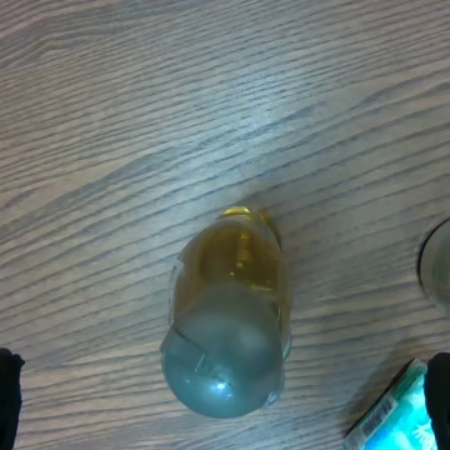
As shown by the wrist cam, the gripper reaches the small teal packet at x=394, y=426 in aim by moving down.
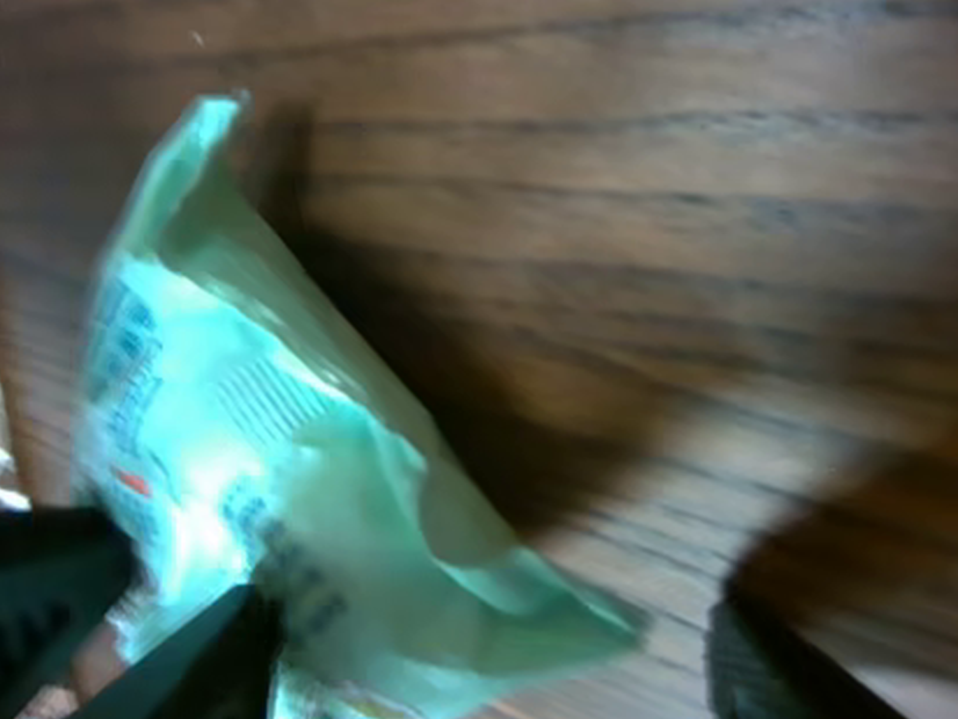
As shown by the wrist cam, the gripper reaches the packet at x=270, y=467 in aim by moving up.
